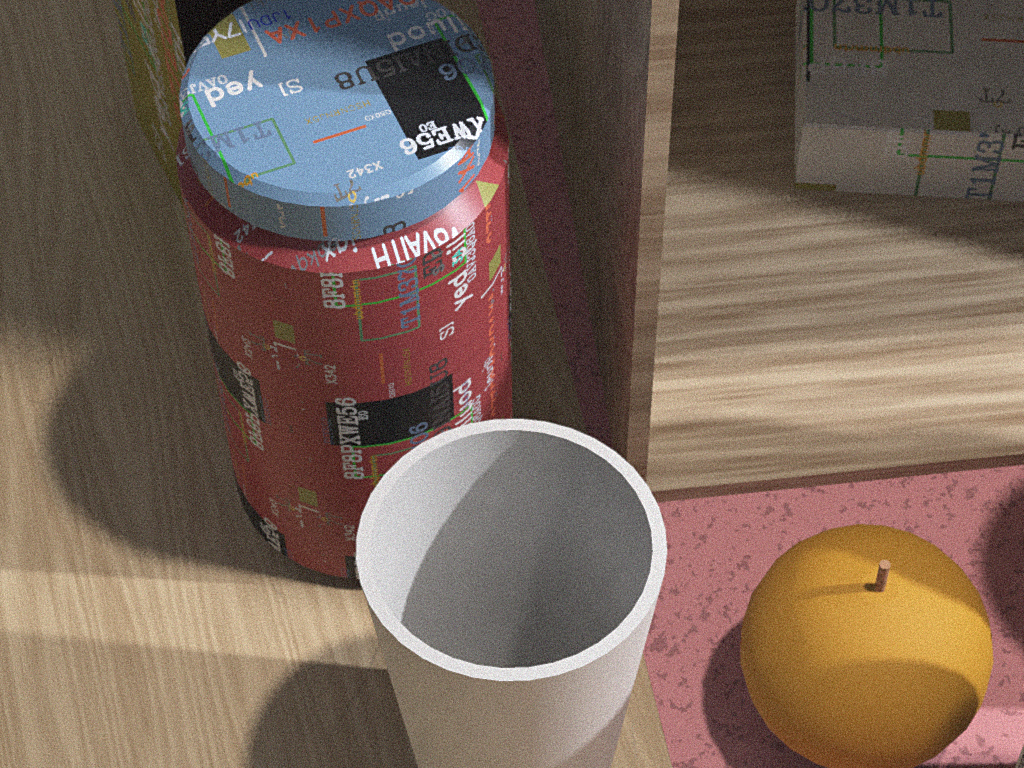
Can you tell me which is farther away, the point at (727, 443) or the jar at (345, 249)?
My answer is the point at (727, 443).
I'd like to know the distance between the jar at (345, 249) and the cup at (512, 592). (Unit: inches)
About 4.0 in, straight-line.
What distance is the cup at (512, 592) from the camera at? (Unit: inches)
I'd say 21.1 in.
Give me the depth of the point at (838, 433). (Unit: inches)
23.9 in, roughly.
How far from the camera would you say the point at (946, 377) is? (Unit: inches)
The camera is 24.3 in from the point at (946, 377).
